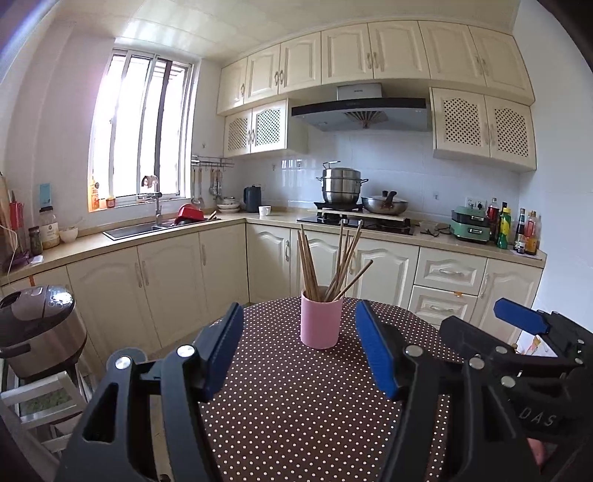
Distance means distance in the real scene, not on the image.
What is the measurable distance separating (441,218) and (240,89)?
6.566ft

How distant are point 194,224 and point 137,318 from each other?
711 millimetres

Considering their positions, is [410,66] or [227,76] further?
[227,76]

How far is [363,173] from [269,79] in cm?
111.1

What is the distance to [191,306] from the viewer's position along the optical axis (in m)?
1.346

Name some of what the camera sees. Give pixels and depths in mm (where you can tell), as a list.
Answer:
- chopsticks [310,268]: 469 mm
- table [304,408]: 283 mm
- pot [341,185]: 1473 mm
- stove [356,221]
- cabinets [208,267]: 1439 mm
- cup [321,320]: 411 mm

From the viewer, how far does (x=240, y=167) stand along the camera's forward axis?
223.3 centimetres

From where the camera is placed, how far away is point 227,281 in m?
1.613

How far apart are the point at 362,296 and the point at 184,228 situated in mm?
1145

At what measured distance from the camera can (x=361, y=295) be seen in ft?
4.366

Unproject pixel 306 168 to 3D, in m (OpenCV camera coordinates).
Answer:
(0.071, -0.722, 1.969)

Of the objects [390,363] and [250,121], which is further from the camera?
[250,121]

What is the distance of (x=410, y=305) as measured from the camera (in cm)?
117.4

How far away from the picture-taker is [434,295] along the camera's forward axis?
3.572 ft

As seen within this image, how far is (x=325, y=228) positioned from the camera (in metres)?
1.361

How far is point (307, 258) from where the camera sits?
474 mm

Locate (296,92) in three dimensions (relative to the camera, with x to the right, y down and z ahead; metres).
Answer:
(-0.019, -1.174, 1.436)

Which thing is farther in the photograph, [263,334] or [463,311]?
[463,311]
